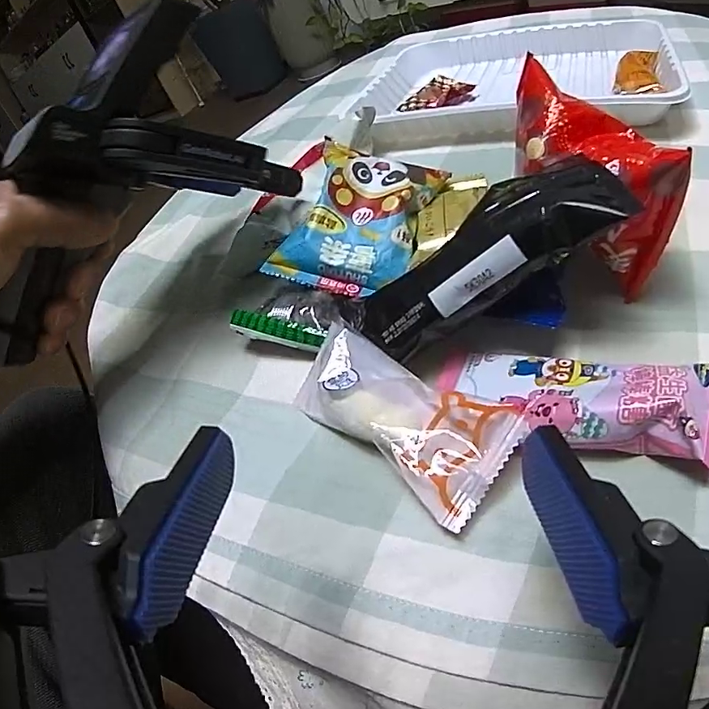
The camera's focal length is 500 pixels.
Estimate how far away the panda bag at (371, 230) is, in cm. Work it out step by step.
Physical span ≈ 5.9 cm
Edge pixels: (315, 204), (412, 249)
Span in the image = √((412 − 315)² + (249 − 204)²) = 107 px
Depth = focal length × physical span / span in the image = 500 × 5.9 / 107 = 27.6 cm
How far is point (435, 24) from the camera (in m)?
1.91
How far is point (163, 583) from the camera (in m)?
0.07
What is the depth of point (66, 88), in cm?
312.1
